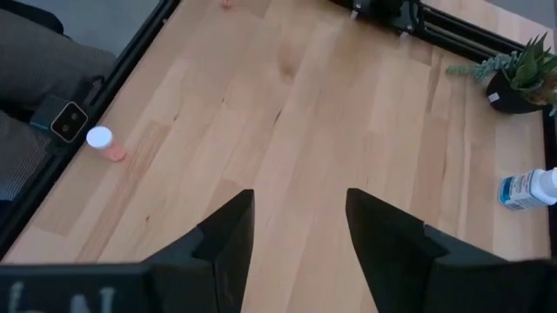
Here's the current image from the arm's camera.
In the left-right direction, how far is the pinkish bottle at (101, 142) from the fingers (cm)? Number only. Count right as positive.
-21.8
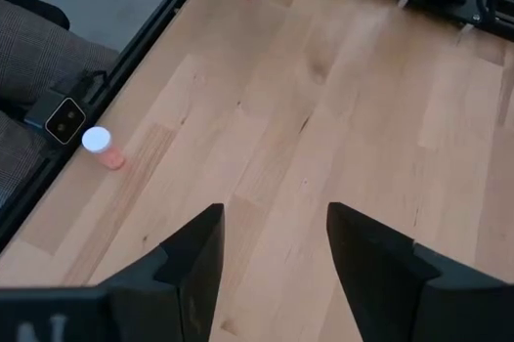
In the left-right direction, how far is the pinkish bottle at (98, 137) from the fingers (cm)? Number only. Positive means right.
-16.7
